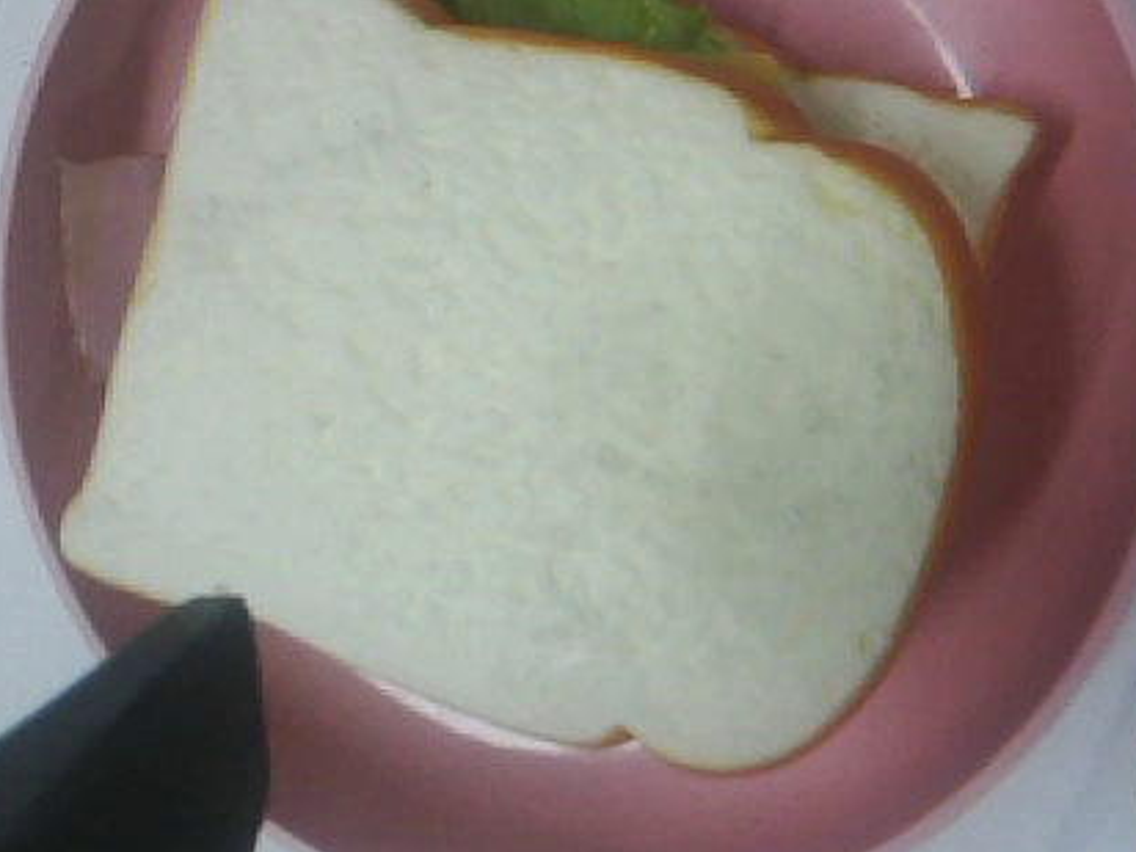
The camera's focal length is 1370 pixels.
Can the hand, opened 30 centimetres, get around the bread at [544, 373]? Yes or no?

yes

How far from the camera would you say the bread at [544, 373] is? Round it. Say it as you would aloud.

twenty centimetres

